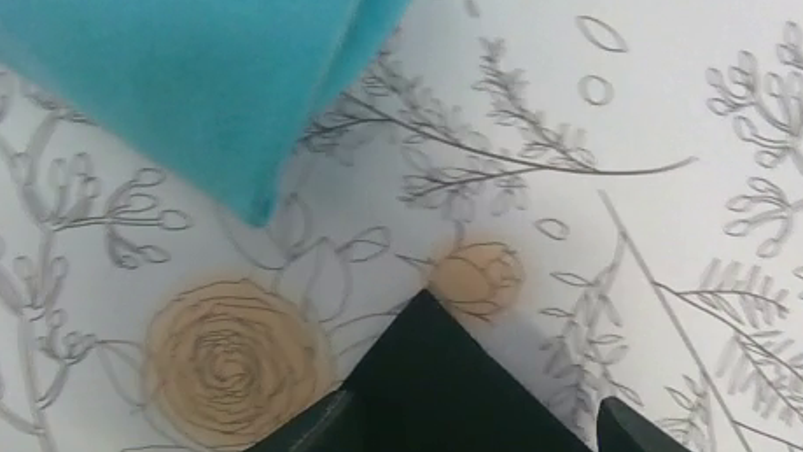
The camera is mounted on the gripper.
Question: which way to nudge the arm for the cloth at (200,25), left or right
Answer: left

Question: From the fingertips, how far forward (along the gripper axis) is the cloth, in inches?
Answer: 1.0

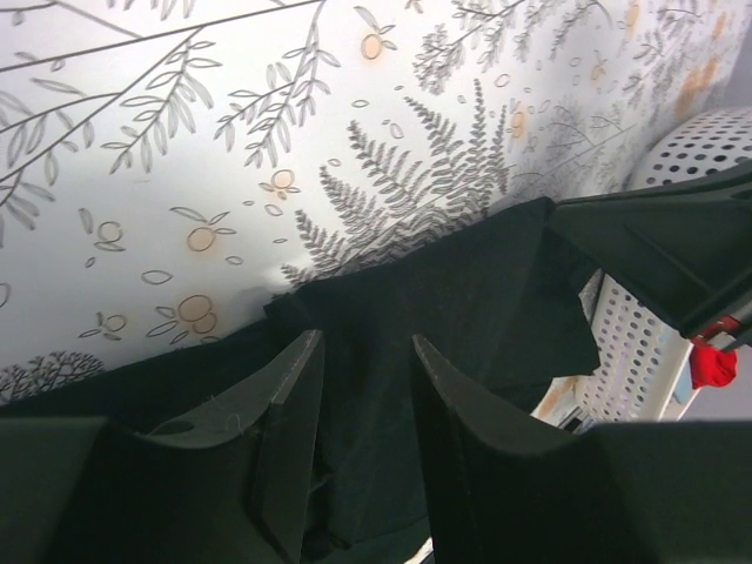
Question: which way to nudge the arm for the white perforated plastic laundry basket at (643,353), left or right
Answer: right

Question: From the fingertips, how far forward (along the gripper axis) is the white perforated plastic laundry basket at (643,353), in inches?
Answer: 5.1

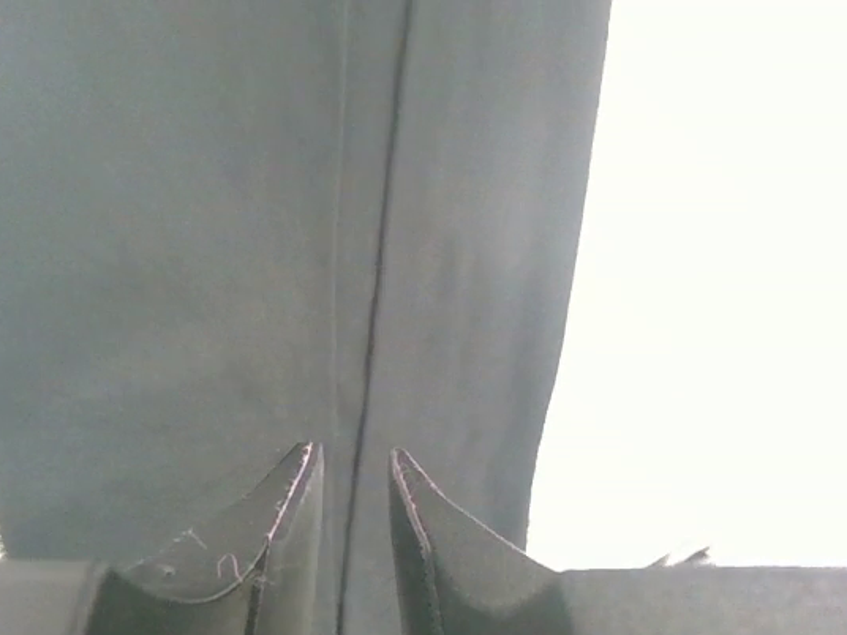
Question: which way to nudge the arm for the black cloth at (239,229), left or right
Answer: left

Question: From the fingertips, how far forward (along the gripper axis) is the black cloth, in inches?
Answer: 3.3

